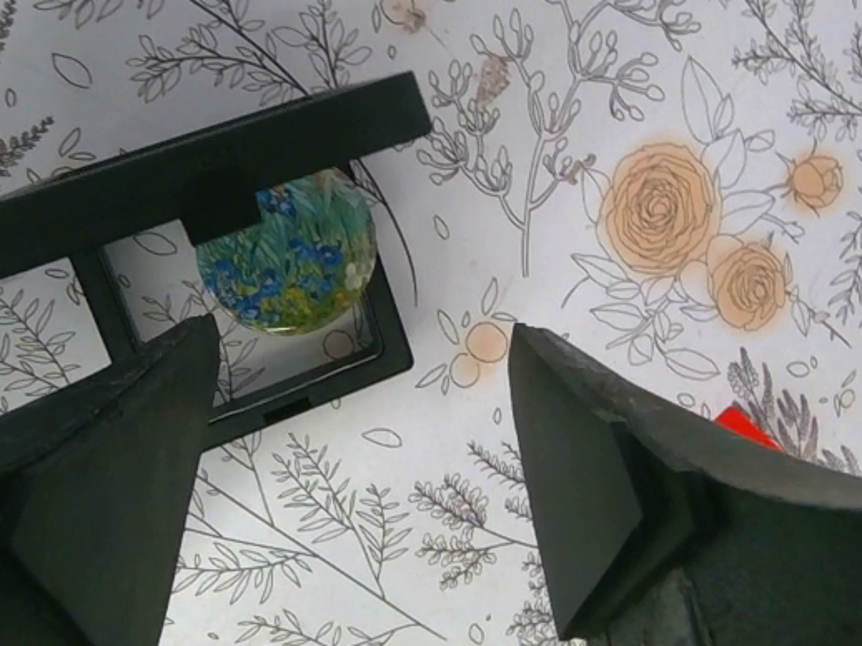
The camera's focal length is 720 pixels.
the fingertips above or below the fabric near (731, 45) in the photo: Below.
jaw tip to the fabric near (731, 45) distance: 15 cm.
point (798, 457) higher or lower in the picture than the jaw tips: Lower.
